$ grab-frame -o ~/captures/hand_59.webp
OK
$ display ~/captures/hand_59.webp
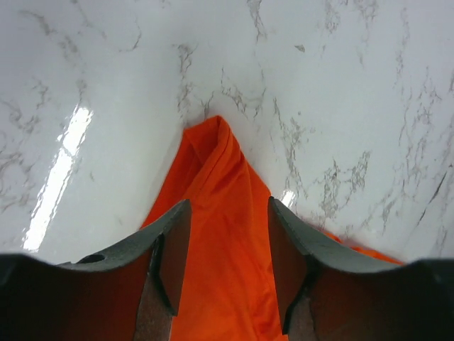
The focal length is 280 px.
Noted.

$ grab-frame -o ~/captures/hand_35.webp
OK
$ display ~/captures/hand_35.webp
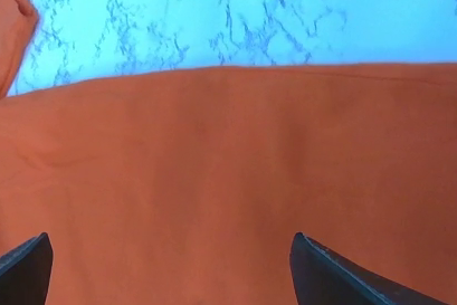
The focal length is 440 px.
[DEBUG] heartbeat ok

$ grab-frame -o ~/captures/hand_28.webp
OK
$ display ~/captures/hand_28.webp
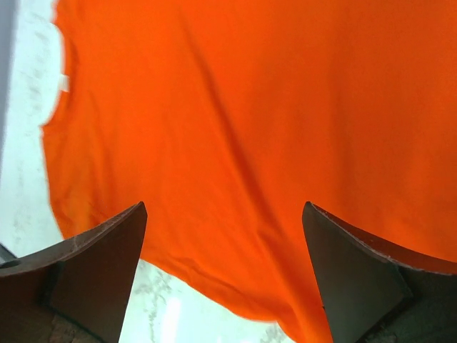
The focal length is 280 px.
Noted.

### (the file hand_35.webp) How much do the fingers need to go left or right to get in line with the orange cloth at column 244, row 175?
Right: 0.04 metres

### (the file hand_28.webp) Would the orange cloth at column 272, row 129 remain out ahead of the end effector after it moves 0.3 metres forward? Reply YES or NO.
NO

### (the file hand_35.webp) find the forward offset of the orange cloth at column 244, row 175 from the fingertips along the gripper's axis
0.07 metres

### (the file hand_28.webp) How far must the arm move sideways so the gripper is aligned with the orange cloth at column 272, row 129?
Right: 0.05 metres

